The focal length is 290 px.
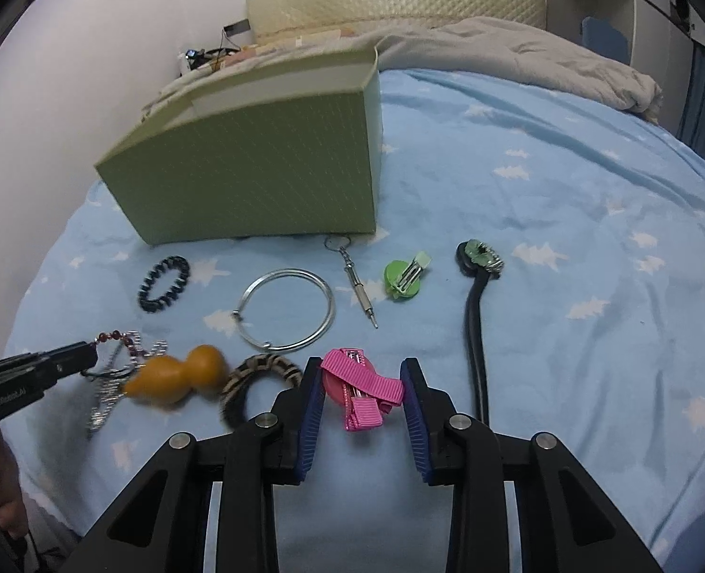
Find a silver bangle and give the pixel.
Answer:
(286, 309)

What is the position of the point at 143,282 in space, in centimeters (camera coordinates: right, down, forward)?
(-19.2, -0.5, 21.9)

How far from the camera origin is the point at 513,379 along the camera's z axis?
13.0 centimetres

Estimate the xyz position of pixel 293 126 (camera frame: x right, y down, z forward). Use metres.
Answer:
(-0.034, -0.093, 0.148)

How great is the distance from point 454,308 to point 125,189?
0.923ft

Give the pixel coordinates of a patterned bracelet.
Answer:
[260, 383]

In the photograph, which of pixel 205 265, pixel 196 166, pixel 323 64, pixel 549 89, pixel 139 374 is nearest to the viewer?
pixel 139 374

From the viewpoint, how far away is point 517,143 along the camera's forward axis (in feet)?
0.91

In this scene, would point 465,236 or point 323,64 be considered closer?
point 465,236

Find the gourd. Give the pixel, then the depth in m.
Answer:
[177, 376], 0.134 m

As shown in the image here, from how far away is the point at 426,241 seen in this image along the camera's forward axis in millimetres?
201

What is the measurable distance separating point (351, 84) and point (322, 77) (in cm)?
3.3

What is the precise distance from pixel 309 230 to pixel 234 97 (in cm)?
22.5

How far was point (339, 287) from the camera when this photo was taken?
0.612ft

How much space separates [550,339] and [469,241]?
8.3 cm

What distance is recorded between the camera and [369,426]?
9.6 cm

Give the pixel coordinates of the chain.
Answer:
(120, 342)

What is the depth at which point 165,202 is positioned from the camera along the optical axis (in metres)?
0.20

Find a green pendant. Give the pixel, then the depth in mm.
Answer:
(480, 255), 177 mm

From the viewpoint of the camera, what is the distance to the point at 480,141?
0.28 m

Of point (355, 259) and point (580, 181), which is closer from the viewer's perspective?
point (355, 259)

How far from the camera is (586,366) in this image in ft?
0.40

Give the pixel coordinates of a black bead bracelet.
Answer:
(165,283)
